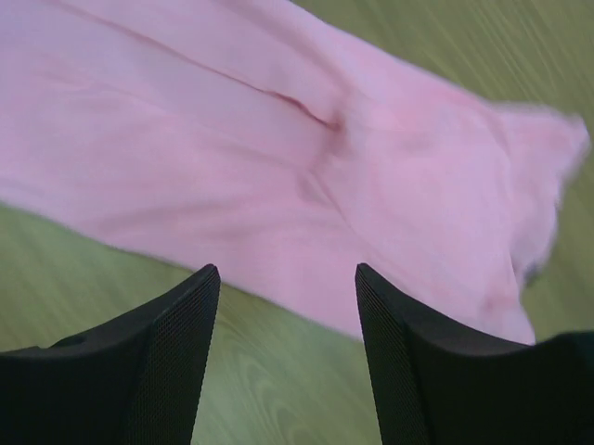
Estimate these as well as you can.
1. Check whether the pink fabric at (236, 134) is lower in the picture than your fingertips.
no
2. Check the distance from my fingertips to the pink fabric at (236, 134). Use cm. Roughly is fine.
18 cm
